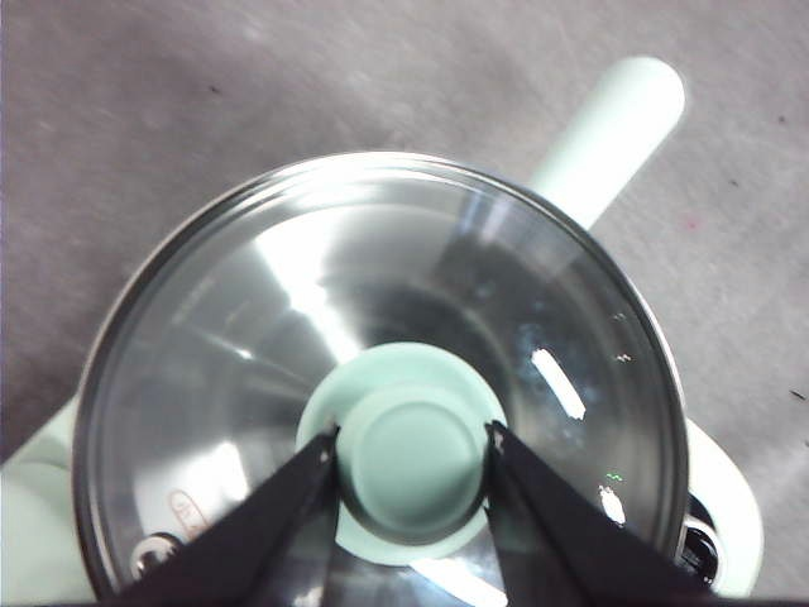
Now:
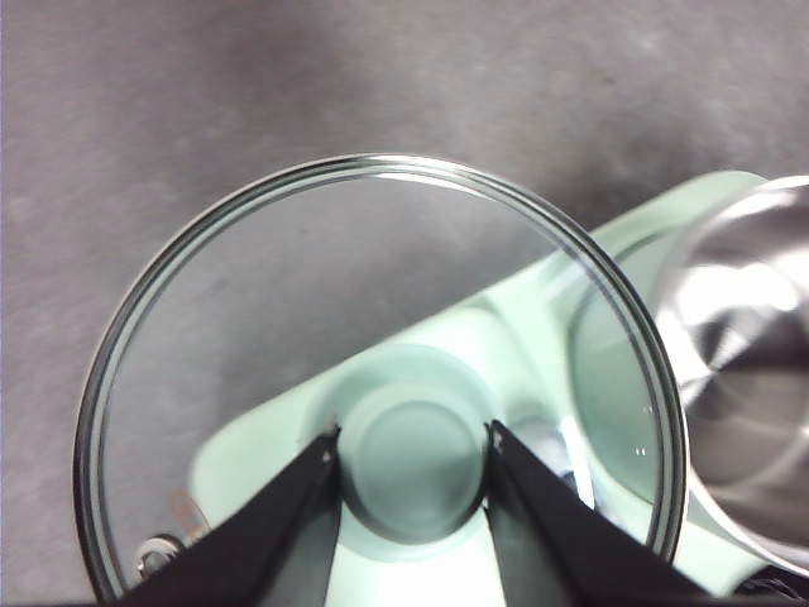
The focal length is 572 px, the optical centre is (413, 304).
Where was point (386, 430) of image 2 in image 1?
moved
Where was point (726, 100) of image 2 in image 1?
[363, 69]
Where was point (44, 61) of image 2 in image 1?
out of view
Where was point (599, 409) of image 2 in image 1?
hidden
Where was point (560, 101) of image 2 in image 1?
[157, 132]
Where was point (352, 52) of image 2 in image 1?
out of view
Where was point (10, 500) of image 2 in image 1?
out of view
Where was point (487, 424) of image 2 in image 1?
on the gripper
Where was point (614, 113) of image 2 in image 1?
[230, 125]
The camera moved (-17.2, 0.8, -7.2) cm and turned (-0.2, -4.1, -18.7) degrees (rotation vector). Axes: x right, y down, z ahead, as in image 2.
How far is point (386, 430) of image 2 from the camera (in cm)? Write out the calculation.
In image 1: it moved, so can't triangulate
Estimated depth ~ 10.7 cm
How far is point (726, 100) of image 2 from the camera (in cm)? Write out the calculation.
In image 1: (363, 69)
Lens distortion: small
Corrected for the turn = (363, 69) rotated by (0.2, 4.1, 18.7) degrees = (482, 69)
Shift in x = 482 - 726 = -244 px
Pixels from centre = 482 - 413 = 69 px
Depth = (focal length * move right - pixels from centre * move ahead) / shift = (572 * (-17.2) - 69 * (-7.2)) / (-244) = (-9838.4 - (-496.8)) / (-244) = -9341.6 / (-244) = 38.3 cm
